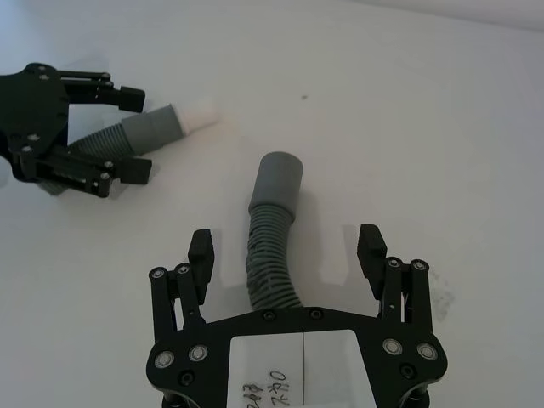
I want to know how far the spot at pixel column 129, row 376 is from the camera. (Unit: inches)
6.5
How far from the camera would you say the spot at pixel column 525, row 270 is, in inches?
6.9
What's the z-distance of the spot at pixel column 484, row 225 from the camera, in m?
0.191
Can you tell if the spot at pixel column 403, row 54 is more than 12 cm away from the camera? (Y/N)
Y
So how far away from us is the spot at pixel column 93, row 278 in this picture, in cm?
19.5
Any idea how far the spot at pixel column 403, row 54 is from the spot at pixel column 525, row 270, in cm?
20.0
